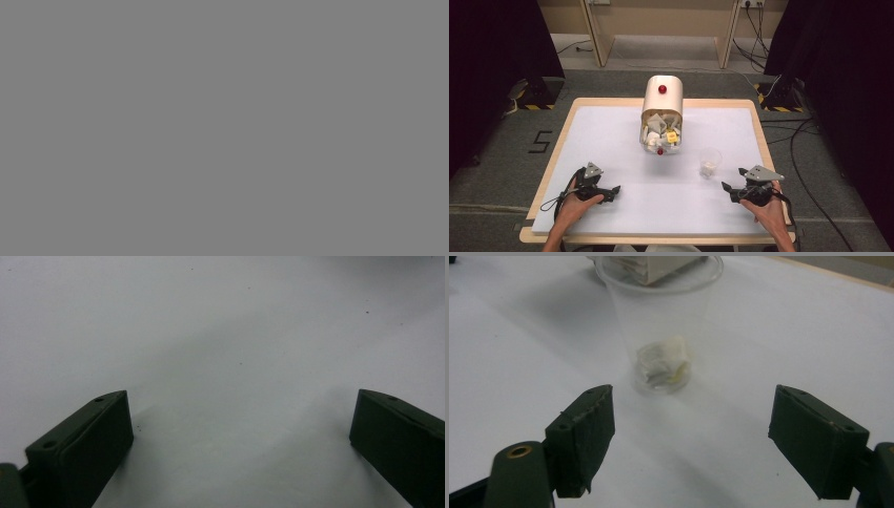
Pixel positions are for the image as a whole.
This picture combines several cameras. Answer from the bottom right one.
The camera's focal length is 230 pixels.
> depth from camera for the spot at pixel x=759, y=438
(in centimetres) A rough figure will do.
Close to 16 cm.
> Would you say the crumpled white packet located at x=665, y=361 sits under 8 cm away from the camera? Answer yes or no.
No.
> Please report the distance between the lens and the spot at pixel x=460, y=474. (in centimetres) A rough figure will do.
Somewhere near 14 cm.
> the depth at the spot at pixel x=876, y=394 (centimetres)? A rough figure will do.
The camera is 19 cm from the spot at pixel x=876, y=394.
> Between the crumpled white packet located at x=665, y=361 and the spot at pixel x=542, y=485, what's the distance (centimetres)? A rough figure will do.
~13 cm
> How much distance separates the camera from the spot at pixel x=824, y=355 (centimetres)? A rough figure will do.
Depth: 22 cm.
